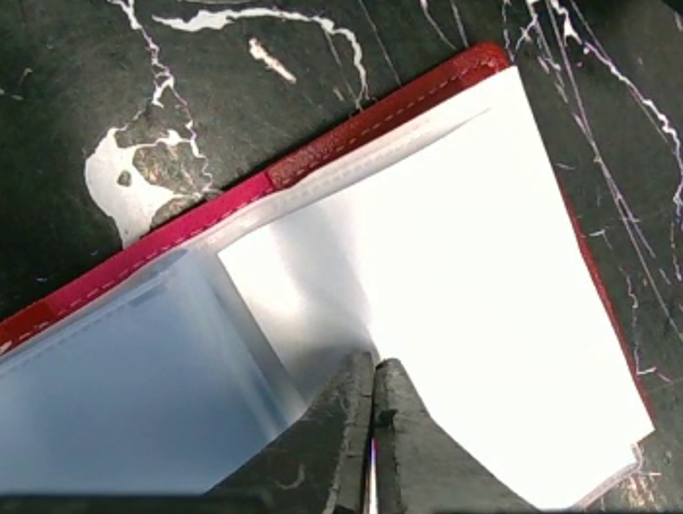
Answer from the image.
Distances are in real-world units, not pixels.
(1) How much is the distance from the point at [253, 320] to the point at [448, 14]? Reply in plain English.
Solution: Estimated: 0.074 m.
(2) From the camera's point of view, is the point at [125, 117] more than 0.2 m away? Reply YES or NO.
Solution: NO
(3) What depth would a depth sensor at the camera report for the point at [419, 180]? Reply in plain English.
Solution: Roughly 0.150 m from the viewpoint.
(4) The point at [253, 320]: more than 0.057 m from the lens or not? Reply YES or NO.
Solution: YES
